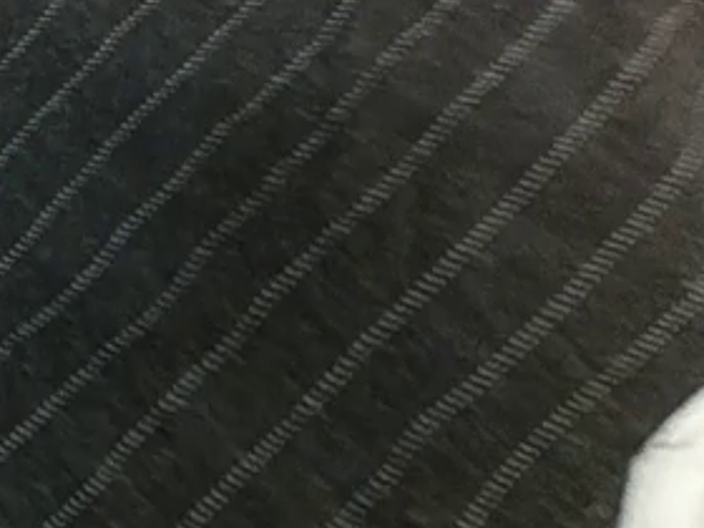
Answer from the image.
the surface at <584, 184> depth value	12.0 centimeters
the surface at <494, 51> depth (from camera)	12.1 centimeters
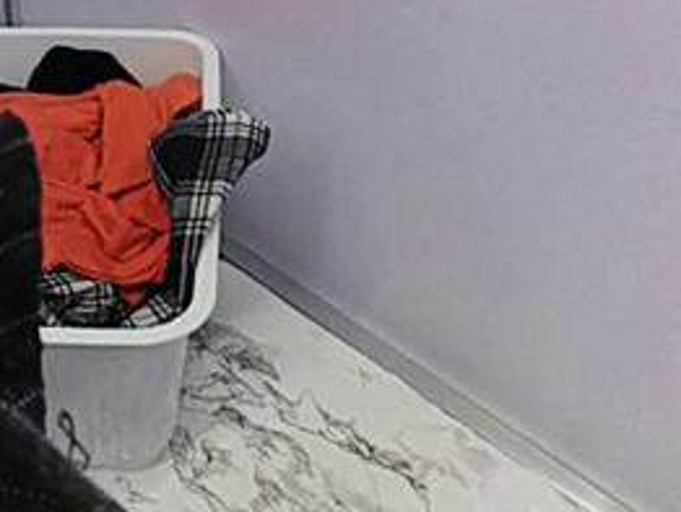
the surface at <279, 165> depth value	72.2 centimeters
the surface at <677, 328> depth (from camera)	54.7 centimeters
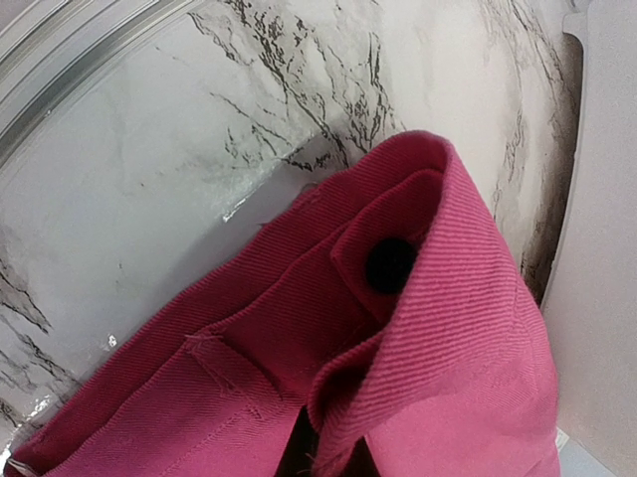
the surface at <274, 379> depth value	11.3 centimeters
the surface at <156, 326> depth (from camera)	9.9 centimeters
